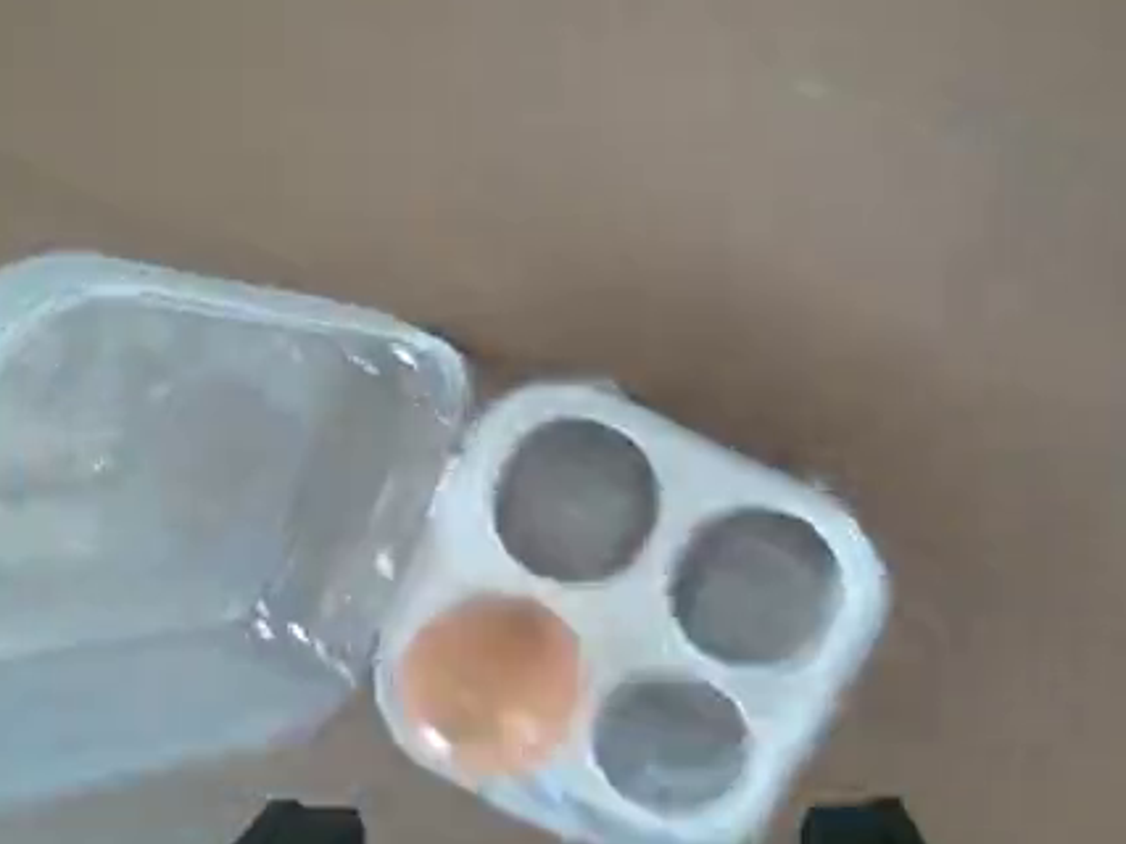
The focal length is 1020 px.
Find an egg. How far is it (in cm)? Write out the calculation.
Location: (491, 673)
Edge pixels: (489, 597), (489, 774)
Span in the image = 774 - 597 = 177 px
True span: about 3.9 cm
Depth = focal length * true span / span in the image = 1020 * 3.9 / 177 = 22.5 cm
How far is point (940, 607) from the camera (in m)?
0.266
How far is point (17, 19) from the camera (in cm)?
24.9
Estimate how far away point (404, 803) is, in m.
0.294
